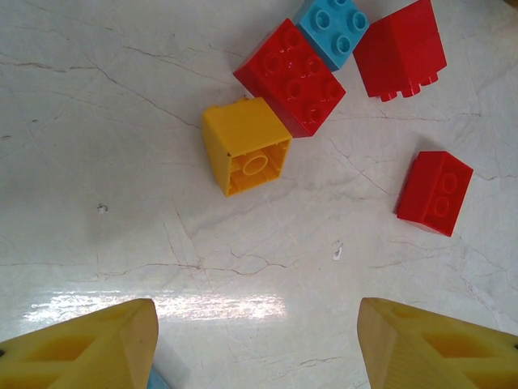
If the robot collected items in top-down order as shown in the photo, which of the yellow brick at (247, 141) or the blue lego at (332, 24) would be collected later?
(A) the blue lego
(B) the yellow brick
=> (B) the yellow brick
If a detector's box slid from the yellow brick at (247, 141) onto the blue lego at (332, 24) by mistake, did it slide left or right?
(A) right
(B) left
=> (A) right
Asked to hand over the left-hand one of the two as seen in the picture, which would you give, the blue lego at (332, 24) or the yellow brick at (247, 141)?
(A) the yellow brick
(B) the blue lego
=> (A) the yellow brick
